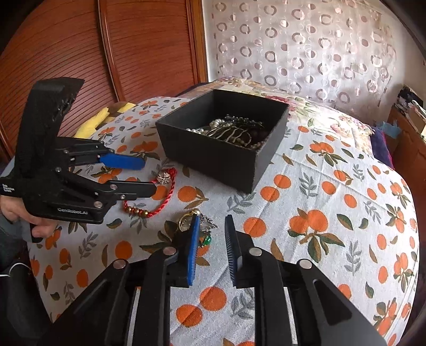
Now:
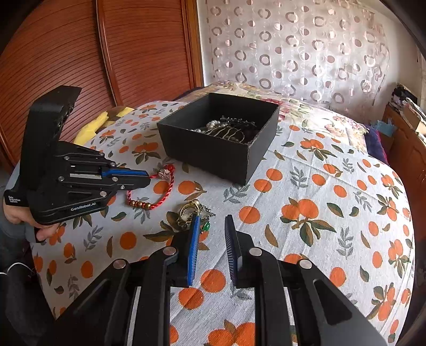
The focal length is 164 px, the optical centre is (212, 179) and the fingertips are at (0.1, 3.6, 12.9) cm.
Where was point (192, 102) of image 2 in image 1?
[196, 99]
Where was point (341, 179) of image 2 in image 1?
[351, 187]
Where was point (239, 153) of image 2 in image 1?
[246, 157]
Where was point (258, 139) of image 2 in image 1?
[268, 143]
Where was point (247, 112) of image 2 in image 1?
[253, 110]
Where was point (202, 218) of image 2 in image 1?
[203, 229]
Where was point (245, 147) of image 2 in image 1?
[253, 154]
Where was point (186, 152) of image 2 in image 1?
[187, 154]
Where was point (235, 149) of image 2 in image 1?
[241, 153]
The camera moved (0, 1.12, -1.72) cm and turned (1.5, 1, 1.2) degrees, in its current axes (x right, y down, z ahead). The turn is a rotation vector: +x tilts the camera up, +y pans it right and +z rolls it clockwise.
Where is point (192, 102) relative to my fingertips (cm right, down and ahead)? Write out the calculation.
Match in image 1: (196, 99)
Lens distortion: small
Without the rotation = (196, 99) rotated by (-1.5, -1, -1.2) degrees = (192, 104)
Shift in y = 104 - 102 = 2 px, too small to triangulate
Depth by eye ~ 23.6 cm
Right of the camera ~ -3.1 cm
Down from the camera ~ -12.1 cm
From the fingertips = (right, down, depth) - fingertips = (-3.1, -12.1, 23.6) - (0.1, 3.6, 12.9) = (-3.2, -15.7, 10.7) cm
Is that point where the fingertips would close? no
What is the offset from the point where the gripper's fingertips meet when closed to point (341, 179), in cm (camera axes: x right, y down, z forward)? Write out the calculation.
Match in image 1: (351, 187)
Lens distortion: too large to triangulate
Depth by eye ~ 17.8 cm
Right of the camera ~ 18.2 cm
Down from the camera ~ 0.0 cm
From the fingertips = (right, down, depth) - fingertips = (18.2, 0.0, 17.8) - (0.1, 3.6, 12.9) = (18.1, -3.6, 4.9) cm
Is that point where the fingertips would close? no
